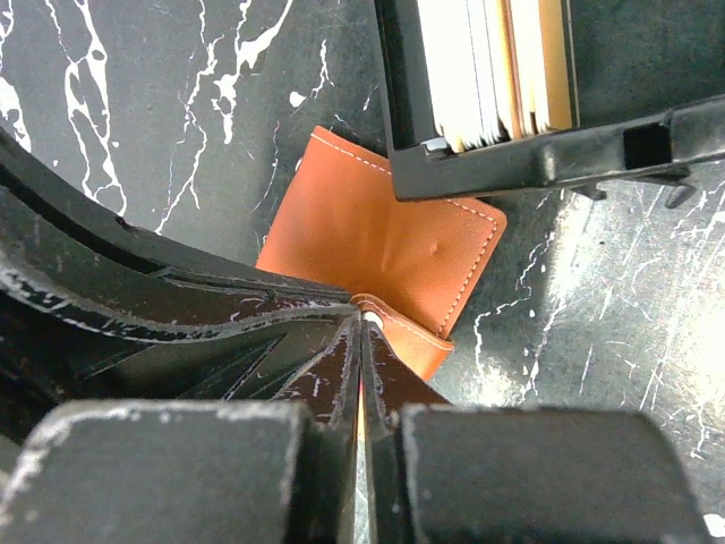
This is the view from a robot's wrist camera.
Question: Sideways, where's the small black open-topped box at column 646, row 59 compared to the fingertips (cm)? No need to be exact.
Answer: right 9 cm

Question: Please estimate how far the small black open-topped box lies ahead of the gripper tips along its pointing axis. I need it in cm. No need to be exact.
Answer: 6 cm

